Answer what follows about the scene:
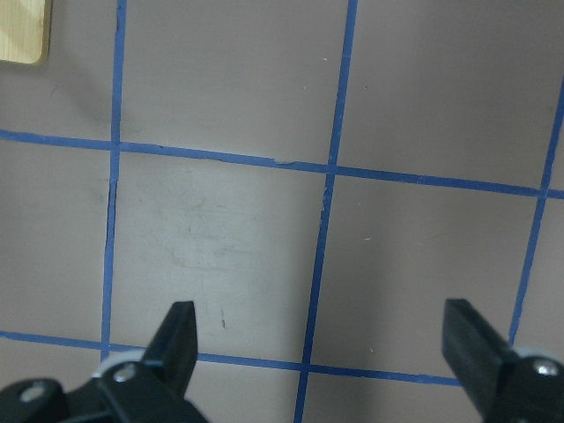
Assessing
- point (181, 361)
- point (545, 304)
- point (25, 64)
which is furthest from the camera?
point (545, 304)

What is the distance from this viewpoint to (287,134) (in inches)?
17.76

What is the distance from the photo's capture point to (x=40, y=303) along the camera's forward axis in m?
0.47

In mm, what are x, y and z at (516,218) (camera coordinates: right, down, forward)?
(264, 7, 464)

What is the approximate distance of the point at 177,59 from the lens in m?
0.44

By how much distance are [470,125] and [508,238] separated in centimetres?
13.6

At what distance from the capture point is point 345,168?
0.46m

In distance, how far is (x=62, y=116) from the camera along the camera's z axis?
1.469 feet

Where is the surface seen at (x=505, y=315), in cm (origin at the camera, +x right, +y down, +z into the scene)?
(25.8, 11.9, 47.7)

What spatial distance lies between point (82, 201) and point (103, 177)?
0.04 m

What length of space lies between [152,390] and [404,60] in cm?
43.9

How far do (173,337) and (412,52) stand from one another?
16.74 inches

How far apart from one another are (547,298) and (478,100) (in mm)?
243

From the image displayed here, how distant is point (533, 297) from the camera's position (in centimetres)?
47.4

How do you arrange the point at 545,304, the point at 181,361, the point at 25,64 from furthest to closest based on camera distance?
1. the point at 545,304
2. the point at 25,64
3. the point at 181,361

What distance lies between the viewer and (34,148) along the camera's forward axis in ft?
1.48

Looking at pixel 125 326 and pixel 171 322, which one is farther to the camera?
pixel 125 326

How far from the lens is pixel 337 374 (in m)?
0.49

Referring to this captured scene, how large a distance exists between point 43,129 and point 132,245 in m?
0.16

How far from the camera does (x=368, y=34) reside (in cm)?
43.9

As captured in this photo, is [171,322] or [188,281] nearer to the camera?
[171,322]

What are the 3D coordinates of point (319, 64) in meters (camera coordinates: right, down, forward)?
(0.038, -0.161, 0.442)

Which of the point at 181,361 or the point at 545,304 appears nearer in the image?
the point at 181,361
